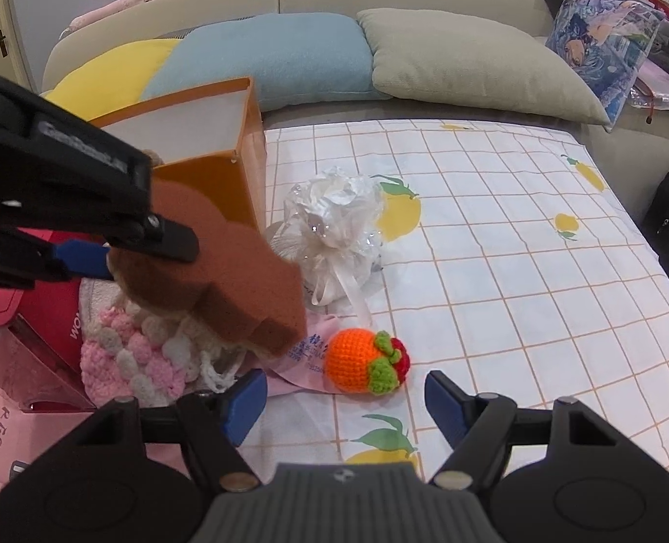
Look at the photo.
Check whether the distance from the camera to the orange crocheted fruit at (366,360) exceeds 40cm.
No
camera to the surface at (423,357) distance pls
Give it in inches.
9.6
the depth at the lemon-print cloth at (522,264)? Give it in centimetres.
29.6
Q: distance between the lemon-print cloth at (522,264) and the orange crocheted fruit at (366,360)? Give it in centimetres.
18.5
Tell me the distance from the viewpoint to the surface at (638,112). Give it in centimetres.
52.5
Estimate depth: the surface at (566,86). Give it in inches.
18.5
